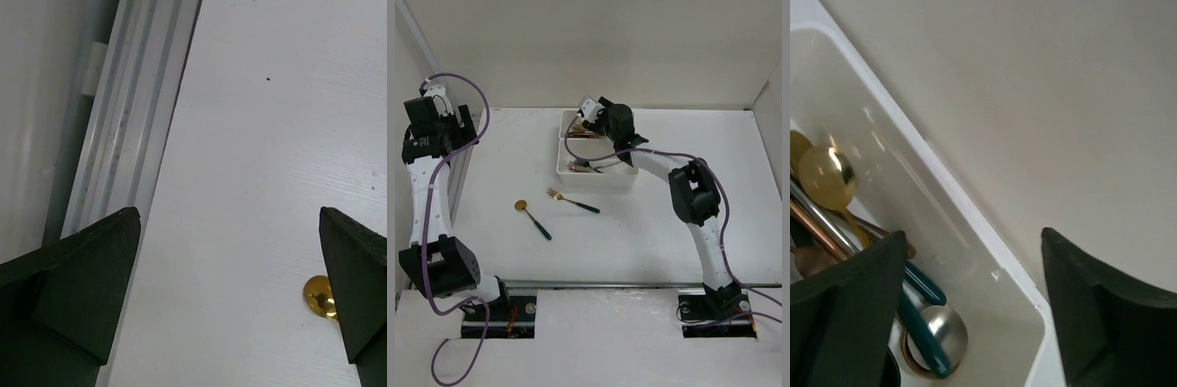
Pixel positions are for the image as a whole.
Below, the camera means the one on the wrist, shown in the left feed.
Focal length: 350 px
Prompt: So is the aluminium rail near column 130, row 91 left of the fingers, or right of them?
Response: left

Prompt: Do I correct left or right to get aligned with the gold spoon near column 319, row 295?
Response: right

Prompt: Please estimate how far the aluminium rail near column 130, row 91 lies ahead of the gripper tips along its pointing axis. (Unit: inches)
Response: 10.9 inches

